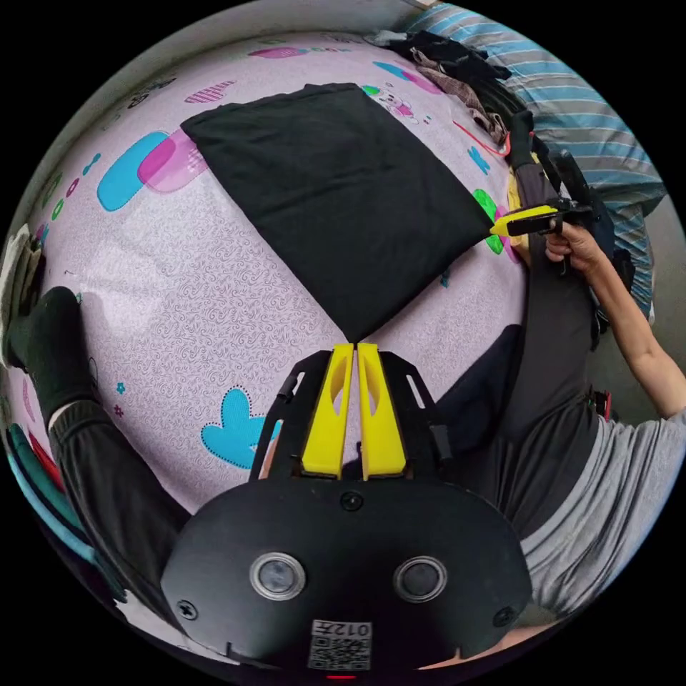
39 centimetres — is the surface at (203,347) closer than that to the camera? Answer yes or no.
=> Yes
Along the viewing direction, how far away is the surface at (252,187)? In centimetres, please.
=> ~16.5 centimetres
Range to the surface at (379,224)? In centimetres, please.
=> ~20.9 centimetres
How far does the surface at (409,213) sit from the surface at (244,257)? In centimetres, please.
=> ~20.6 centimetres
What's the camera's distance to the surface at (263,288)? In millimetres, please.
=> ~192 millimetres
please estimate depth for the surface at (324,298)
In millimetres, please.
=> ~208 millimetres
